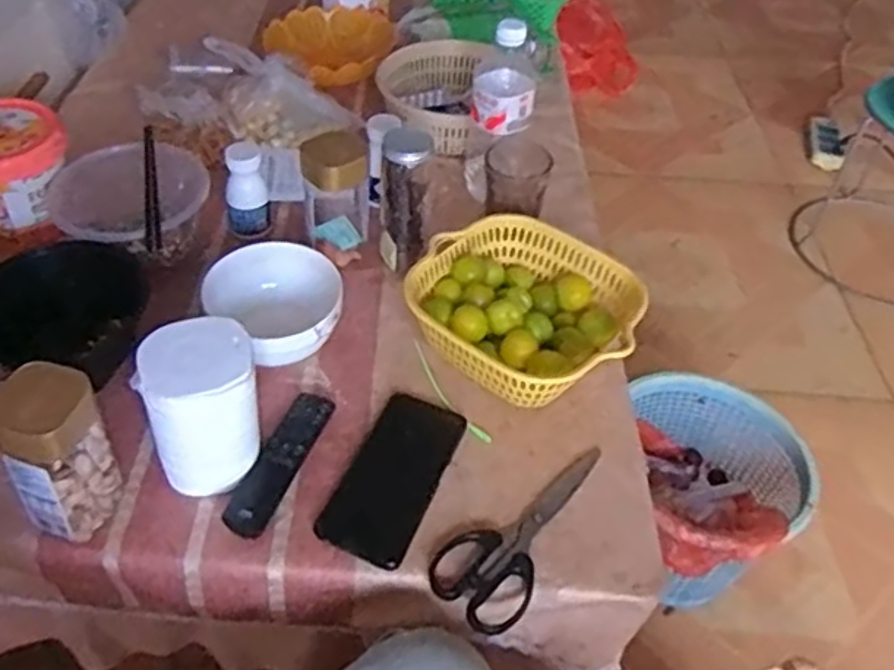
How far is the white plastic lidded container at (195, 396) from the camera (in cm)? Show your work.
Edge pixels: (195, 317), (195, 498)
Real span parallel to the image plane ≈ 15.1 cm
Span in the image = 498 - 317 = 181 px
Focal length ≈ 810 px
Distance = focal length × real span / span in the image = 810 × 15.1 / 181 = 67.6 cm
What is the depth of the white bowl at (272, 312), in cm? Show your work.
Edge pixels: (200, 302), (343, 302)
Real span parallel to the image plane ≈ 14.5 cm
Span in the image = 343 - 200 = 143 px
Distance = focal length × real span / span in the image = 810 × 14.5 / 143 = 82.1 cm
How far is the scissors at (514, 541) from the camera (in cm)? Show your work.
Edge pixels: (587, 450), (497, 637)
Real span parallel to the image plane ≈ 17.2 cm
Span in the image = √((587 - 497)² + (637 - 450)²) = 208 px
Distance = focal length × real span / span in the image = 810 × 17.2 / 208 = 67.0 cm
